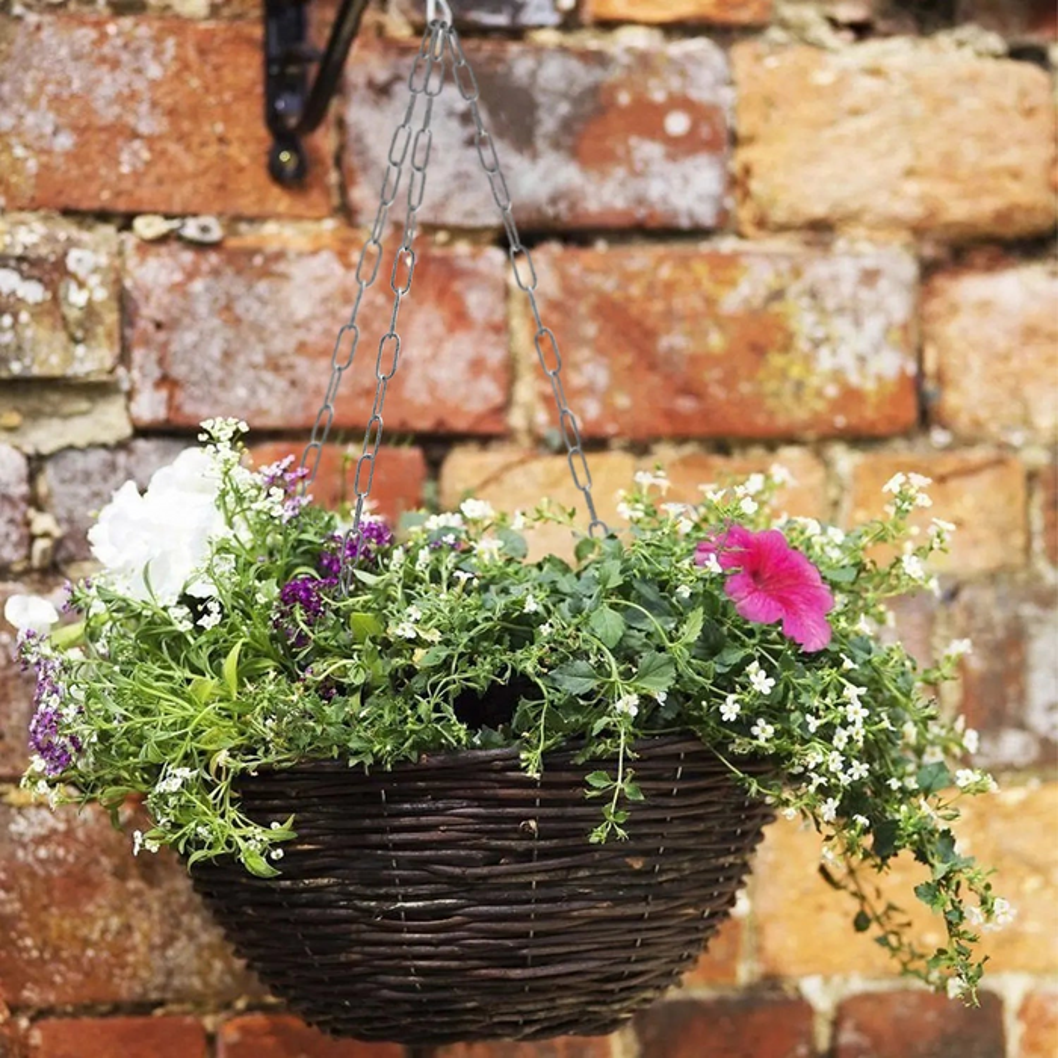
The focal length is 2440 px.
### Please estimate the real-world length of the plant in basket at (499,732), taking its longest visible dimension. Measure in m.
0.49m

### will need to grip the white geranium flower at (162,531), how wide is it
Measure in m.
0.09m

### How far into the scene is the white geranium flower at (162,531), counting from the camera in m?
1.30m

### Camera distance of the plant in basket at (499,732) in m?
1.22m

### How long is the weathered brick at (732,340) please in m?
0.25m

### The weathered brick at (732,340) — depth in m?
1.58m

